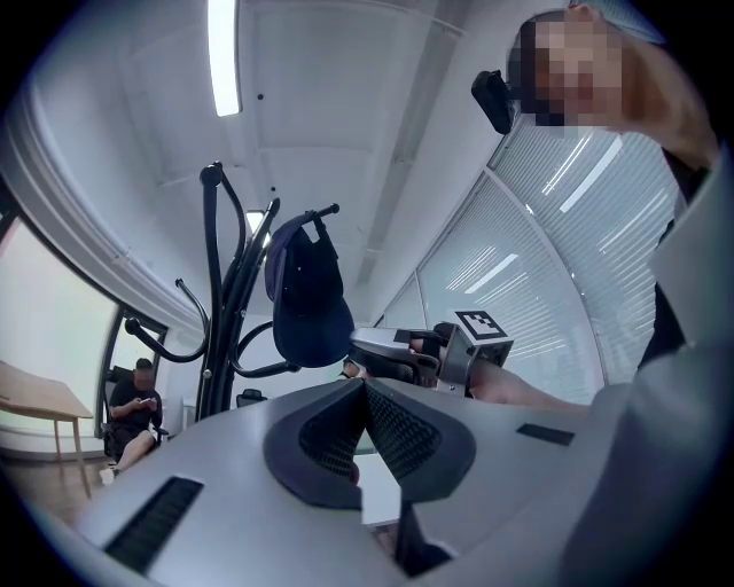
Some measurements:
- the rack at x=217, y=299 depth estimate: 7.2 inches
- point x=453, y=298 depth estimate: 50.1 inches
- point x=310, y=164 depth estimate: 68.1 inches
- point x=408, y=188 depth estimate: 78.8 inches
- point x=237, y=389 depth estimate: 99.6 inches
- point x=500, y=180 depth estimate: 30.3 inches
